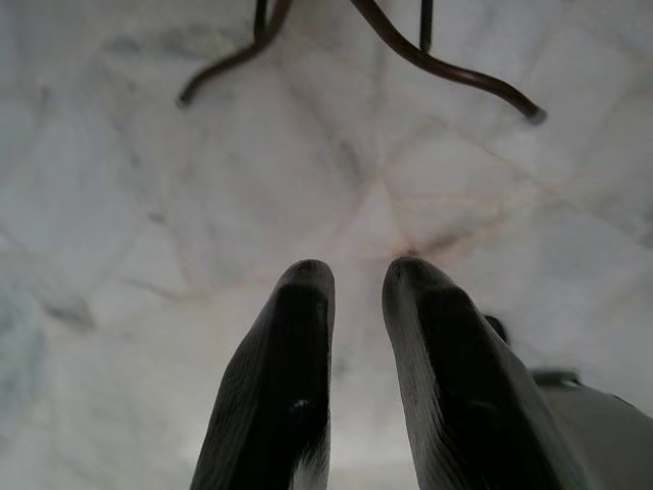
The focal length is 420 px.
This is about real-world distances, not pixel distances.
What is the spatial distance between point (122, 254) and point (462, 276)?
623 mm

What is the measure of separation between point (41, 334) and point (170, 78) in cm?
56.2

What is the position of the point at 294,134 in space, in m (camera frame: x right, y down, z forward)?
(-0.069, -0.212, 0.778)

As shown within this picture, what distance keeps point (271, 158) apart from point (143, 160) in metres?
0.258

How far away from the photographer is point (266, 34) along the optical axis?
2.025 feet

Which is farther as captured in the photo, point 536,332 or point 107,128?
point 107,128

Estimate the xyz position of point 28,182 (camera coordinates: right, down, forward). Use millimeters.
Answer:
(-615, -133, 837)

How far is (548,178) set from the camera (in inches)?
26.25

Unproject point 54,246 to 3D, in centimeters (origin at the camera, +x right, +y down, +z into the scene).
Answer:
(-54.5, -0.2, 81.4)

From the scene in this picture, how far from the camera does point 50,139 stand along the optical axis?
0.840 metres

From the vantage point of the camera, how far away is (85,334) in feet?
2.590

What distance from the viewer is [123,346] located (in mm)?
776

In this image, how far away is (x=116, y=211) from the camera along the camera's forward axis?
0.804m

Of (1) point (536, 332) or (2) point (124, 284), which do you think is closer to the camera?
(1) point (536, 332)

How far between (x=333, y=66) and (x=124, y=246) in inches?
20.72

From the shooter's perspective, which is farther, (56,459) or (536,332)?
(56,459)

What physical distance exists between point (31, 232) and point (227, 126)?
44.8cm

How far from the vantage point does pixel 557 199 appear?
658 mm

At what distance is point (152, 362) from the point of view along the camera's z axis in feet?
2.507

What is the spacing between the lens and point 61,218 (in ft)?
2.682

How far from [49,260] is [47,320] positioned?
11.5 centimetres
